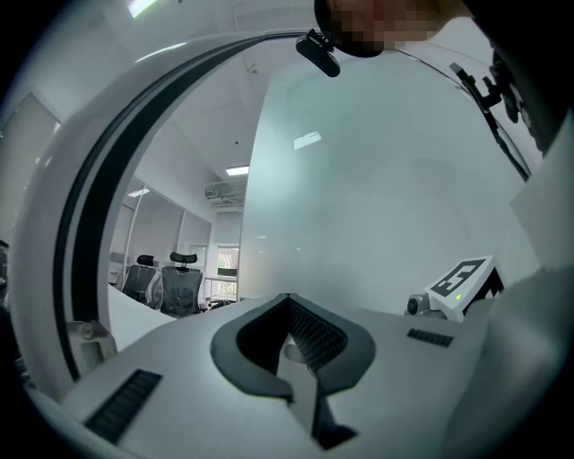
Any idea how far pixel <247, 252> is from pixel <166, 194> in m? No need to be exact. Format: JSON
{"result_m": 3.4}
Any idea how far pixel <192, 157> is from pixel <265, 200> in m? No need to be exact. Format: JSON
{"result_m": 4.1}
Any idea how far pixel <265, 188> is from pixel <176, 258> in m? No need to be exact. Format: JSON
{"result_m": 1.9}
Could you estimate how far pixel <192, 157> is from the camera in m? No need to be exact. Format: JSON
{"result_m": 2.9}
